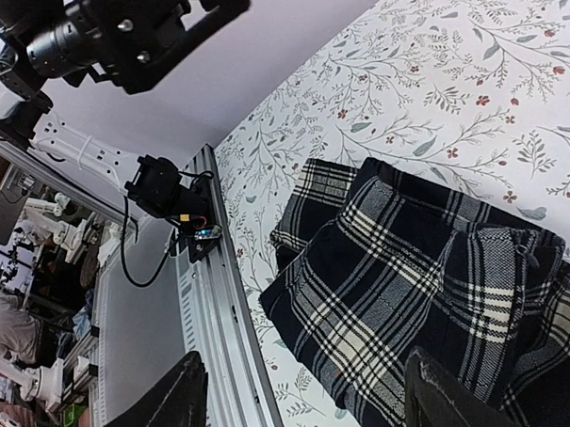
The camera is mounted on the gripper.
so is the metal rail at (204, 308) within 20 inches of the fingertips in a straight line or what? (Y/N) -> Y.
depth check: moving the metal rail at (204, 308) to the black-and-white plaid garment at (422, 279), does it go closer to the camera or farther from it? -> Closer.
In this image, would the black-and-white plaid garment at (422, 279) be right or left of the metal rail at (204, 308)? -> Right.
